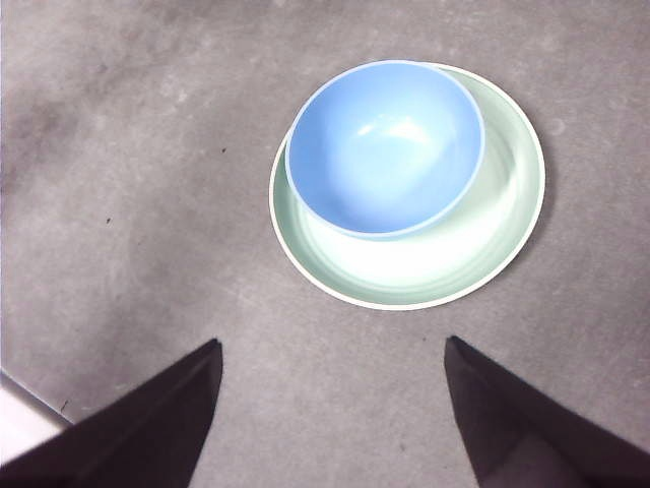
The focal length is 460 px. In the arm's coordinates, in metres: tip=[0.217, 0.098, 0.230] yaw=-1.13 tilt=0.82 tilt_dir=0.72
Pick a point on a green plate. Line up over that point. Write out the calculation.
Green plate: at (423, 269)
Where the gripper would land: (417, 408)
Gap right in the picture ≈ 0.011 m
Gap up in the picture ≈ 0.094 m
Picture right, in the arm's axes = (cos(yaw), sin(yaw)) = (cos(-1.13), sin(-1.13)) = (0.427, -0.904)
Picture up, in the arm's axes = (-sin(yaw), cos(yaw)) = (0.904, 0.427)
Move = gap right × picture right + gap up × picture up = 0.011 × (0.427, -0.904) + 0.094 × (0.904, 0.427) = (0.090, 0.030) m
Goal = tip + move = (0.217, 0.098) + (0.090, 0.030) = (0.307, 0.128) m
Length of the move = √(0.090² + 0.030²) = 0.095 m
Already lined up (within 0.02 m)? 0.095 ≥ 0.02, so no
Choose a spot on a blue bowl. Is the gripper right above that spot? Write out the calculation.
Blue bowl: at (387, 141)
Where the gripper would land: (417, 408)
Gap right in the picture ≈ -0.011 m
Gap up in the picture ≈ 0.207 m
Picture right, in the arm's axes = (cos(yaw), sin(yaw)) = (cos(-1.13), sin(-1.13)) = (0.427, -0.904)
Picture up, in the arm's axes = (-sin(yaw), cos(yaw)) = (0.904, 0.427)
Move = gap right × picture right + gap up × picture up = -0.011 × (0.427, -0.904) + 0.207 × (0.904, 0.427) = (0.182, 0.098) m
Goal = tip + move = (0.217, 0.098) + (0.182, 0.098) = (0.399, 0.196) m
Length of the move = √(0.182² + 0.098²) = 0.207 m
Lined up (within 0.02 m)? 0.207 ≥ 0.02, so no
